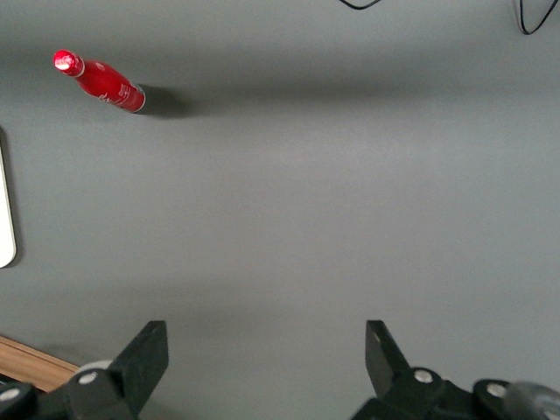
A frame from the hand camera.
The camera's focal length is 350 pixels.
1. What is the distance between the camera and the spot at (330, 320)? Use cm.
63.2 cm
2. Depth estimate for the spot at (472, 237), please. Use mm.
623 mm
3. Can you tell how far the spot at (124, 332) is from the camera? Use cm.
63.0 cm
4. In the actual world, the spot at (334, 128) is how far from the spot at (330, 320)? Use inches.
13.5 in
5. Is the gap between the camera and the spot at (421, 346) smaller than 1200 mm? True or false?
true
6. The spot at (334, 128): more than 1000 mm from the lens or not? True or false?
false
